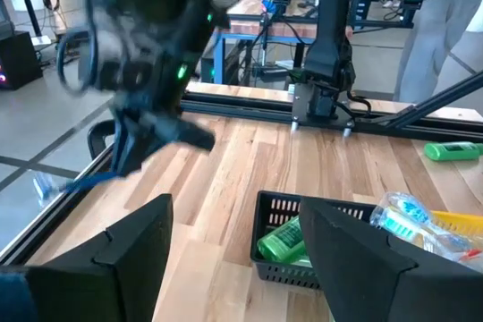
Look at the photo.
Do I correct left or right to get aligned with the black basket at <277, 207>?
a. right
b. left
a
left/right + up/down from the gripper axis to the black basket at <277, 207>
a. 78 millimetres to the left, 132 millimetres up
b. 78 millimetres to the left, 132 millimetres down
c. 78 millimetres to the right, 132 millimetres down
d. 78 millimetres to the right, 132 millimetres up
c
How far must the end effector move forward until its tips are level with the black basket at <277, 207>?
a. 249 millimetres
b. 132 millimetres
a
